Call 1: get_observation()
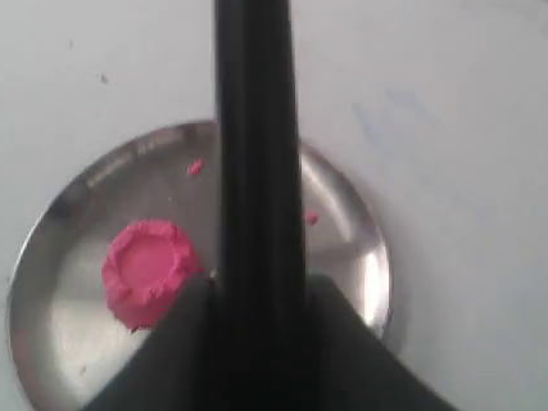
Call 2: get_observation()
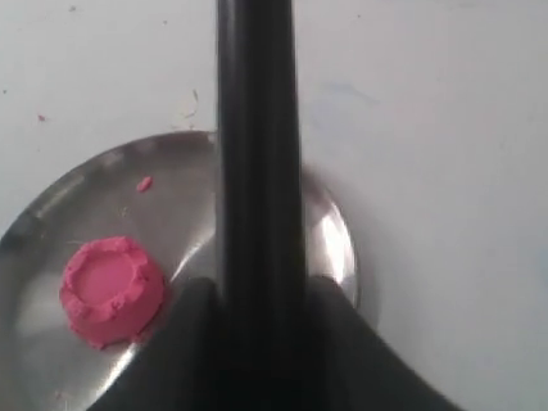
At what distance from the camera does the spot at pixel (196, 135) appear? about 49.5 cm
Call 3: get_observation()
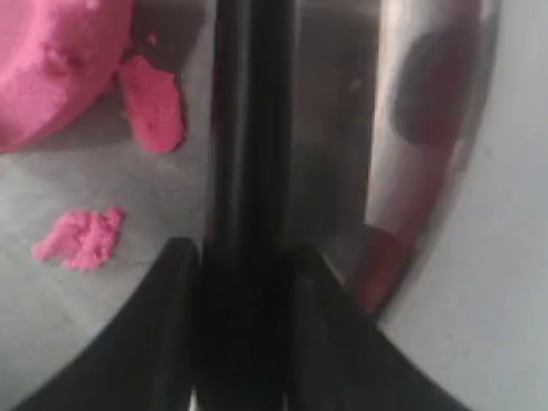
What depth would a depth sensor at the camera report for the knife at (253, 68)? about 10.7 cm
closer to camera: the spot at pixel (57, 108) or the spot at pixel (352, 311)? the spot at pixel (352, 311)
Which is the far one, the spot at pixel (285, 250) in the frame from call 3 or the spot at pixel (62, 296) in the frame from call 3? the spot at pixel (62, 296) in the frame from call 3
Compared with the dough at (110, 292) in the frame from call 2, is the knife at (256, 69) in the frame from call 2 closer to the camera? yes
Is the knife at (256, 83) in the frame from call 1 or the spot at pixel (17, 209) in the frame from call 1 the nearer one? the knife at (256, 83) in the frame from call 1
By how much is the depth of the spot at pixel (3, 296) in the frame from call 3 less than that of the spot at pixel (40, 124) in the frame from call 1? 40.2 cm
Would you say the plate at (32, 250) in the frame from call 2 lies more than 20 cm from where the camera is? yes
